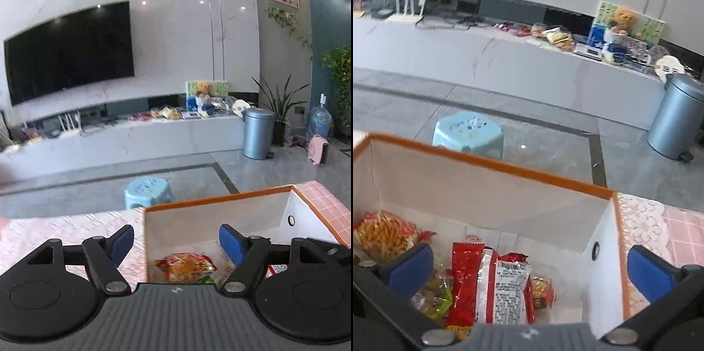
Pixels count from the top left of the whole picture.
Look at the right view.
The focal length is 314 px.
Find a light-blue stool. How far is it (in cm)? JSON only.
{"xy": [466, 132], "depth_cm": 104.2}
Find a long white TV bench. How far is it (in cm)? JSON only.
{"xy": [493, 55], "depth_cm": 152.7}
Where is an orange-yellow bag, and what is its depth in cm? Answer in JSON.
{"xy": [385, 232], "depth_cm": 30.2}
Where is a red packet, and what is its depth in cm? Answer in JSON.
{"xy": [463, 285], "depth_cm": 28.2}
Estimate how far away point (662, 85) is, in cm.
149.9
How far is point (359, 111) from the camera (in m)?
1.301
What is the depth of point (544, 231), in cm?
38.4
